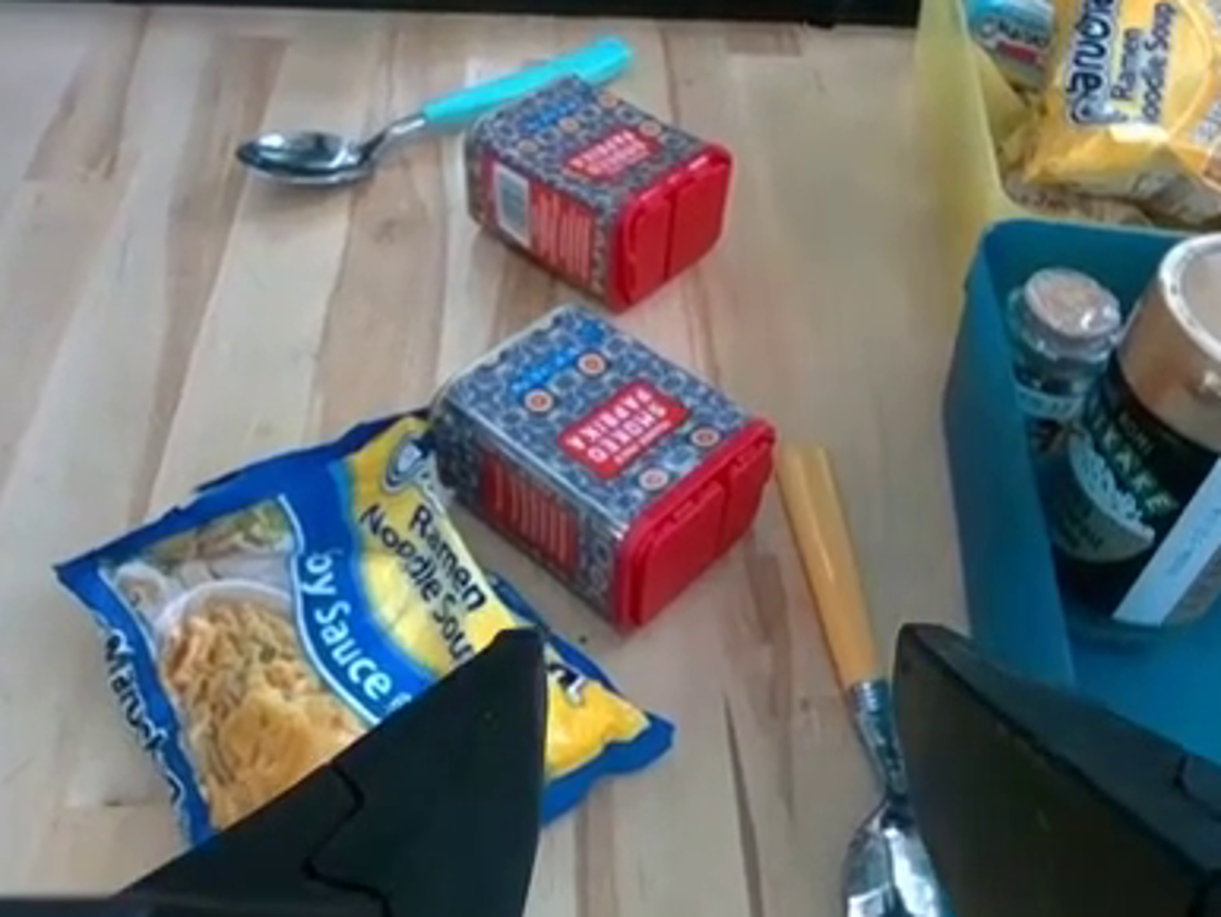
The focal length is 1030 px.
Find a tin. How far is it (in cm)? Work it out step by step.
Position in the image: (599, 450)
Endpoints: (481, 359), (723, 548)
Size in pixels = √((723 - 481)² + (548 - 359)²) = 307 px
Actual size ≈ 9.1 cm
Distance from the camera = focal length × actual size / size in pixels = 1030 × 9.1 / 307 = 30.5 cm
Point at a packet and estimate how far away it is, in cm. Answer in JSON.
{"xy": [289, 605], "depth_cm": 27.0}
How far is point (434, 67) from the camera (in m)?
0.499
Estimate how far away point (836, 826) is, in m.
0.275
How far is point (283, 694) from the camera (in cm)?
25.4
